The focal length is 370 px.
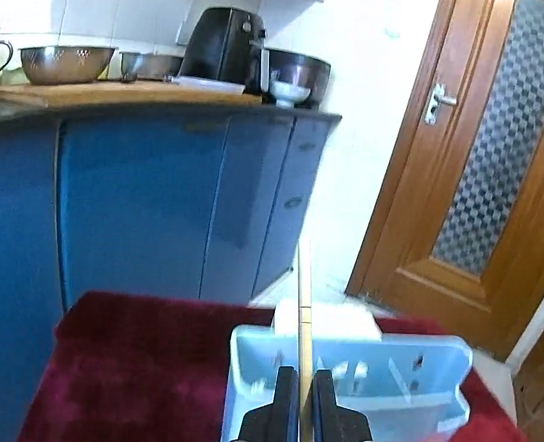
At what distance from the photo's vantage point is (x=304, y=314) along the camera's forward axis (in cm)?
11.5

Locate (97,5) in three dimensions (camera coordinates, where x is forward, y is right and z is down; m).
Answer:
(0.886, -0.539, -0.681)

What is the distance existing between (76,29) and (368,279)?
1.57 metres

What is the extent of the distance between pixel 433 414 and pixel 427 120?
1411 millimetres

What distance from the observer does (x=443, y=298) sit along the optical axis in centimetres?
150.3

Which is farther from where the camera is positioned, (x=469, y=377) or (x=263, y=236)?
(x=263, y=236)

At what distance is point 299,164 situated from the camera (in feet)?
4.66

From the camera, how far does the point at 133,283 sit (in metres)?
0.77

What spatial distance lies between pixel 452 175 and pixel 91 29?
1.44 meters

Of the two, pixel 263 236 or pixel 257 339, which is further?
pixel 263 236

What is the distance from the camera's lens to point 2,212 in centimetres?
42.5

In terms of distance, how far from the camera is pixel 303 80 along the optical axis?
1344 mm

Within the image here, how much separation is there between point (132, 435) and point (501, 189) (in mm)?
1535

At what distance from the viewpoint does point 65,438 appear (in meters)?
0.24

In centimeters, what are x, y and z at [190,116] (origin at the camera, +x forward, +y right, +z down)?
(75.3, -17.5, -22.8)

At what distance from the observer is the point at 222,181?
0.97 m

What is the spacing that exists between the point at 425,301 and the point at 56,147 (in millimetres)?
1558

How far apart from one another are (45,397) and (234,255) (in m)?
0.92

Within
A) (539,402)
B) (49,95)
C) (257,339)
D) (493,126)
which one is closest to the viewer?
(257,339)

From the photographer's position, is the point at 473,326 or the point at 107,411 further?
the point at 473,326

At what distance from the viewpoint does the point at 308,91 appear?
1.24m

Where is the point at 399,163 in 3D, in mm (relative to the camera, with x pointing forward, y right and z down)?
(1482, 531, -259)

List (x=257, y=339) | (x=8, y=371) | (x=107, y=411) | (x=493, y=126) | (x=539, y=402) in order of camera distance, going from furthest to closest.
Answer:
(x=493, y=126)
(x=539, y=402)
(x=8, y=371)
(x=107, y=411)
(x=257, y=339)
